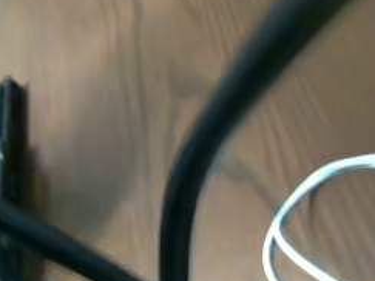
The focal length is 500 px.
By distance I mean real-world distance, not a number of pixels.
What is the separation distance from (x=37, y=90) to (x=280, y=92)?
0.942 feet

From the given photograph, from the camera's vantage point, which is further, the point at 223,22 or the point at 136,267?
the point at 223,22

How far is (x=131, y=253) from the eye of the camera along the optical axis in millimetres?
338

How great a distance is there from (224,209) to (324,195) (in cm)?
6.6

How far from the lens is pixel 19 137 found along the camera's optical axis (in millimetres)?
483

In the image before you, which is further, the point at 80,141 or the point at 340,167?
the point at 80,141

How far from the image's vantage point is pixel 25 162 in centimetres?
46.8

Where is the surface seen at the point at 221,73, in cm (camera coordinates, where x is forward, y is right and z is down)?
(38.9, 2.7, -5.2)

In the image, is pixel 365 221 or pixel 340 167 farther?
pixel 340 167

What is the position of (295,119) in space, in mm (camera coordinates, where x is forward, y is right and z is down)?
(325, 71, -13)

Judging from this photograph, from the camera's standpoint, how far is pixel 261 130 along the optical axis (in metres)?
0.335

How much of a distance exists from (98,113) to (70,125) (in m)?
0.032

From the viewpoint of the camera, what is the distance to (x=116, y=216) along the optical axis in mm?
365

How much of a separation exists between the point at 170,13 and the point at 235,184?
0.218 meters

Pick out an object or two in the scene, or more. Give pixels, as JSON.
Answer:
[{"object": "thick arm wire", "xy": [176, 235]}]

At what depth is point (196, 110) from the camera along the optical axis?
381 mm

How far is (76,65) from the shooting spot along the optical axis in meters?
0.518

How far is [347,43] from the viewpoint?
0.337 m
